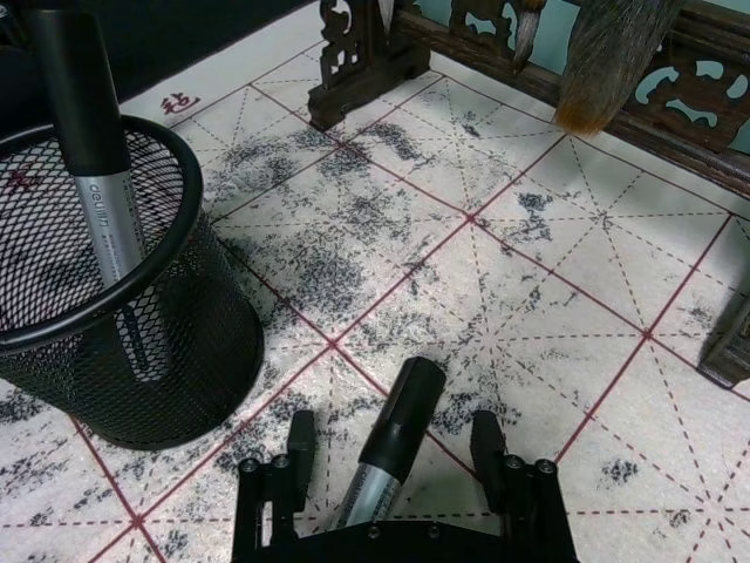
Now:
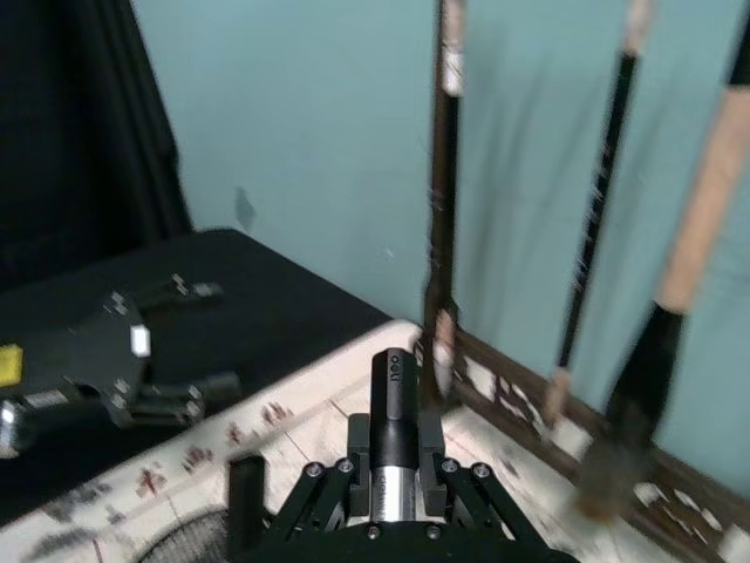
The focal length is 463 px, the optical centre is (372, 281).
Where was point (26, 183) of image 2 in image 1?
out of view
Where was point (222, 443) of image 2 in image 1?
hidden
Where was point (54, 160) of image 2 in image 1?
out of view
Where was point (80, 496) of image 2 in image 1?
out of view
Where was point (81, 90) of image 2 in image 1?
out of view
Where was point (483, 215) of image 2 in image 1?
out of view
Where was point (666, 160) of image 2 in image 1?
out of view
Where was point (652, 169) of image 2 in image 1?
out of view
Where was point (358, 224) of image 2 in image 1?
out of view
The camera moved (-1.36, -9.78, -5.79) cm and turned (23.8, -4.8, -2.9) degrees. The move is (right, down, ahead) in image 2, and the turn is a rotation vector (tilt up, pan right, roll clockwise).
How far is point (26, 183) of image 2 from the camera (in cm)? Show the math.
Same point in image 1: out of view, so can't triangulate
Estimated depth ≈ 77.8 cm
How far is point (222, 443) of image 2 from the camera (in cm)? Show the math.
Same point in image 1: hidden, so can't triangulate
Estimated depth ≈ 35.4 cm
